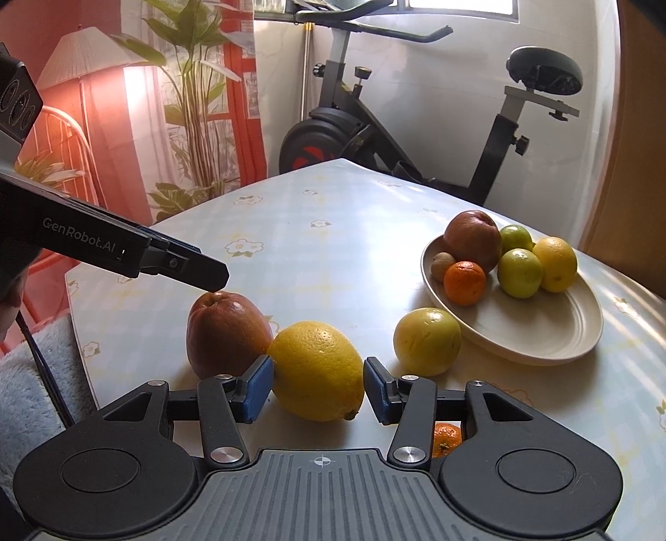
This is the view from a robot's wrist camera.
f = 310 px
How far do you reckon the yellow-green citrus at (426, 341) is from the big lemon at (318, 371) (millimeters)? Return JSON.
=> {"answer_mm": 84}
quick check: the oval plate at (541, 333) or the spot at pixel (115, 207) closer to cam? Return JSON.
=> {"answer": "oval plate at (541, 333)"}
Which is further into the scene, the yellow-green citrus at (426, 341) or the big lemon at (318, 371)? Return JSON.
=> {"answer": "yellow-green citrus"}
